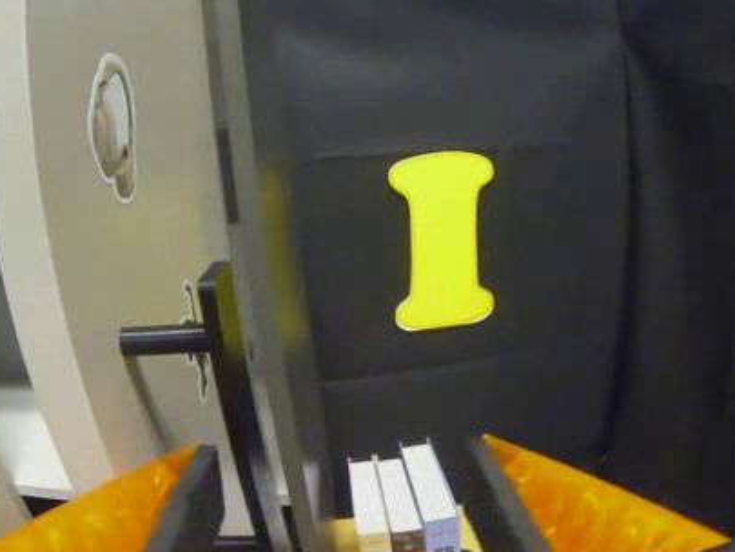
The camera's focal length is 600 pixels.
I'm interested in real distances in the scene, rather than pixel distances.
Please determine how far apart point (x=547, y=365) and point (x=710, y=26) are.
Going straight from point (x=547, y=365) to point (x=710, y=26) covers 703 millimetres.
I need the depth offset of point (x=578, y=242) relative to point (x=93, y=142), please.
In this image, point (x=578, y=242) is behind point (x=93, y=142) by roughly 812 millimetres.
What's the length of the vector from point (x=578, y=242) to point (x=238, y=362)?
The distance separating point (x=578, y=242) and point (x=238, y=362) is roughly 904 millimetres.
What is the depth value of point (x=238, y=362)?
From where the picture was taken, point (x=238, y=362) is about 166 millimetres away.
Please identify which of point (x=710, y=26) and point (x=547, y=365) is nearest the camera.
From the camera's viewpoint, the closer of point (x=710, y=26) and point (x=547, y=365) is point (x=710, y=26).
